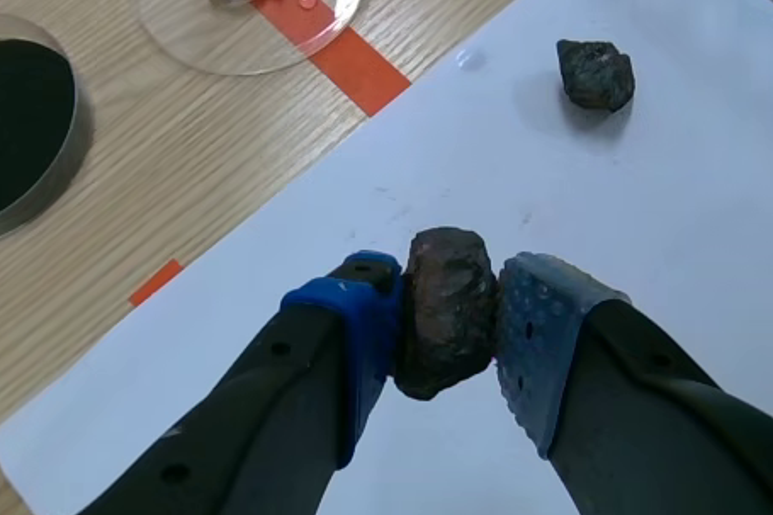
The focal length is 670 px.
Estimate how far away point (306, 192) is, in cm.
22.6
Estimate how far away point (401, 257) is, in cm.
21.6
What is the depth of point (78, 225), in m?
0.229
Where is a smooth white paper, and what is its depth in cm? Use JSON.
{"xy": [726, 265], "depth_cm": 20.7}
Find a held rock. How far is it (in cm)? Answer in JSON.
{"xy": [439, 305], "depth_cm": 11.7}
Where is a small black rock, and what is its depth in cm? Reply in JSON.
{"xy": [595, 77], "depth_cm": 21.2}
